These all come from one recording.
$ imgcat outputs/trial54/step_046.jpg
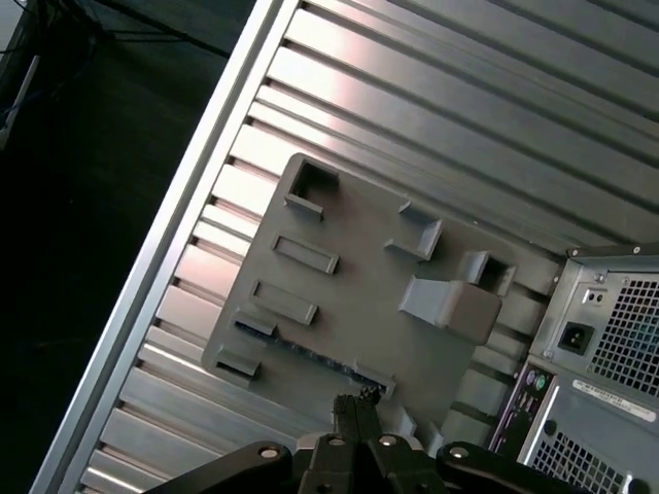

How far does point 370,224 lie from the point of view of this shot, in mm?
360 mm
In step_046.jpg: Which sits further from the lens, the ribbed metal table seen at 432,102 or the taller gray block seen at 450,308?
the ribbed metal table
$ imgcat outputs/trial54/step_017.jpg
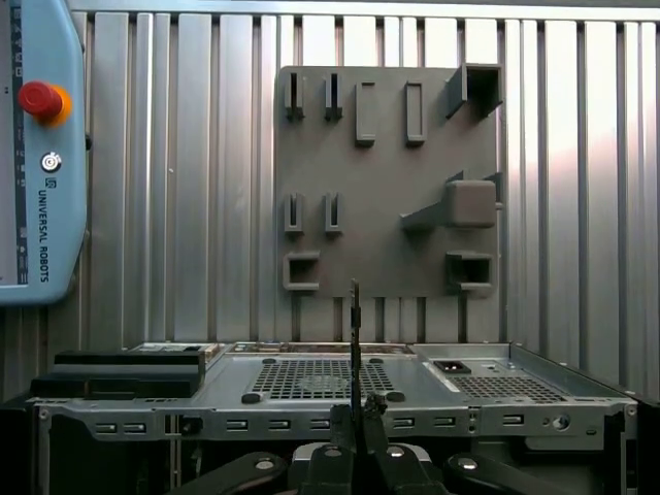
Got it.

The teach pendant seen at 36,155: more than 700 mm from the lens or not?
no
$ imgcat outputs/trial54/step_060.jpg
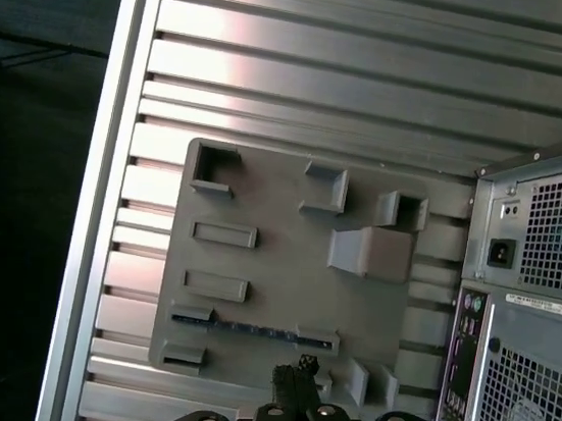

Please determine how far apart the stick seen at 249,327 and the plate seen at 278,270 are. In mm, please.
56 mm
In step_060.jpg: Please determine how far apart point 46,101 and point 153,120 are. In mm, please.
1002 mm
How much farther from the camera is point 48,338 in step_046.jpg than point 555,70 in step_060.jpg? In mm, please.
758 mm
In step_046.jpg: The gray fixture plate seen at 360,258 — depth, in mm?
358 mm
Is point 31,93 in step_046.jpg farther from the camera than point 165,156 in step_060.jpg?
yes
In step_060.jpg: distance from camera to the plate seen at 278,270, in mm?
357 mm
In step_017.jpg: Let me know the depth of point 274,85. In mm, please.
387 mm
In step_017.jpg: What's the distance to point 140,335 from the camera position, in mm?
381 mm
